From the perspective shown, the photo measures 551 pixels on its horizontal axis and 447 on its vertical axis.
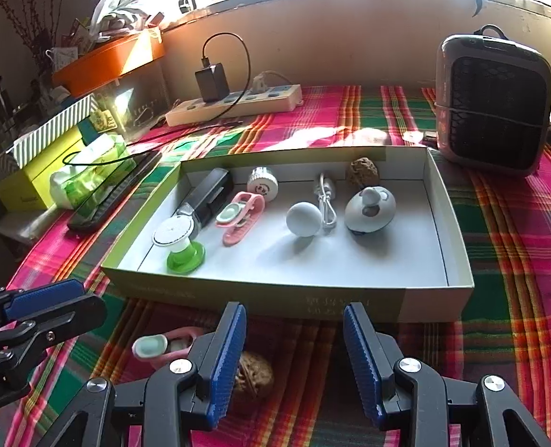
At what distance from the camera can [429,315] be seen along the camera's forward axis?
0.137 meters

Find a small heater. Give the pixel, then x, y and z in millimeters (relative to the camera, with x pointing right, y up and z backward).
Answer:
(492, 104), at (185, 106, -185)

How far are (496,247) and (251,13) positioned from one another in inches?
23.13

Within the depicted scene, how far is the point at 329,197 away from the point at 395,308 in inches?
4.54

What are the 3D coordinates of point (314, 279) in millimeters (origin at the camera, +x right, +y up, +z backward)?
(25, -37, -186)

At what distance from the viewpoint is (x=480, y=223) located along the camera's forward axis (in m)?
0.189

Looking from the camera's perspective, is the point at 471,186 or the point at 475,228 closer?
the point at 475,228

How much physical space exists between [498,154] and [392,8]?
1.230 feet

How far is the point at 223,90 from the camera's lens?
0.484 metres

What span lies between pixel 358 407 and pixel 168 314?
139 mm

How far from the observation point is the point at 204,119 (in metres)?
0.486

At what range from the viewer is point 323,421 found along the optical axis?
119 millimetres

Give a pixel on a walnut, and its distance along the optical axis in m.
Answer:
[254,376], 0.127 m

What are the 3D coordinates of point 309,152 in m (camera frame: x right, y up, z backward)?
(0.030, 0.062, -0.249)

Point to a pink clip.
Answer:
(162, 345)

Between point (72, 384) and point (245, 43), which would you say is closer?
point (72, 384)

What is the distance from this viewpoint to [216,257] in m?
0.220

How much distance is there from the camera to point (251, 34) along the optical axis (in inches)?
20.17

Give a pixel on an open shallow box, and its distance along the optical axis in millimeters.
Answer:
[455,245], 148 millimeters

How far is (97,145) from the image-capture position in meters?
0.388

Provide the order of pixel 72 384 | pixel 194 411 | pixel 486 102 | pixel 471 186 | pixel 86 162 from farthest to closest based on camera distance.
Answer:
pixel 86 162, pixel 471 186, pixel 486 102, pixel 72 384, pixel 194 411
